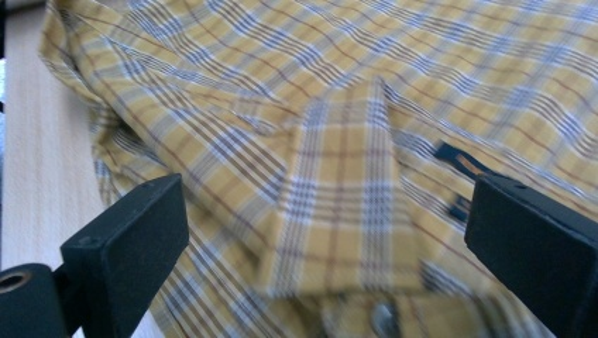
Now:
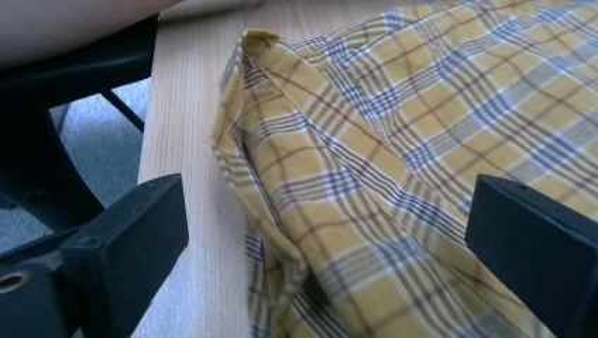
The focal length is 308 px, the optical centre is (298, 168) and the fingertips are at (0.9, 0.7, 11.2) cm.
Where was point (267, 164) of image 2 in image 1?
[85, 66]
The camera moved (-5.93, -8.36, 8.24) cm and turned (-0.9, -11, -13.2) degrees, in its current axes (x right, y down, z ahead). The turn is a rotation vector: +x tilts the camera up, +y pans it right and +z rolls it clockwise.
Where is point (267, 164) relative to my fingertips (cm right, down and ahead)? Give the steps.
In image 1: (85, 66)
Lens distortion: small
Corrected for the turn = (85, 66) rotated by (0.9, 11, 13.2) degrees = (187, 35)
Parallax in y = 35 - 164 = -129 px
Pixels from centre = 35 - 168 = -133 px
Depth = (focal length * move down - pixels from centre * move ahead) / parallax = (308 * (-8.36) - (-133) * 8.24) / (-129) = (-2574.88 - (-1095.92)) / (-129) = -1478.96 / (-129) = 11.5 cm
Right of the camera = (x - centre x) * depth / focal length = (267 - 298) * 11.5 / 308 = -1.2 cm
Down from the camera = (y - centre y) * depth / focal length = (164 - 168) * 11.5 / 308 = -0.1 cm
Offset = (right, down, depth) - fingertips = (-1.2, -0.1, 11.5) - (0.9, 0.7, 11.2) = (-2.1, -0.8, 0.3) cm
Between the fingers? maybe
